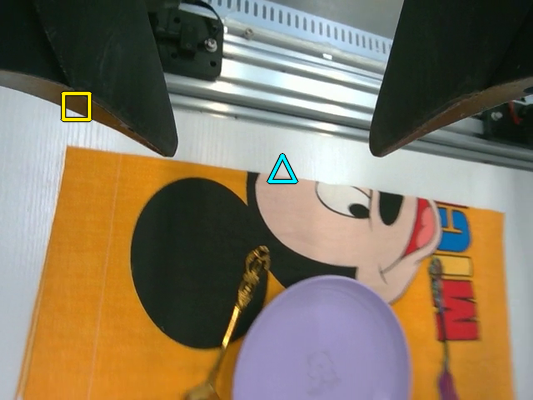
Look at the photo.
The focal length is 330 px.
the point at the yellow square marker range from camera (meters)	0.089
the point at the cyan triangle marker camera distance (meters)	0.365
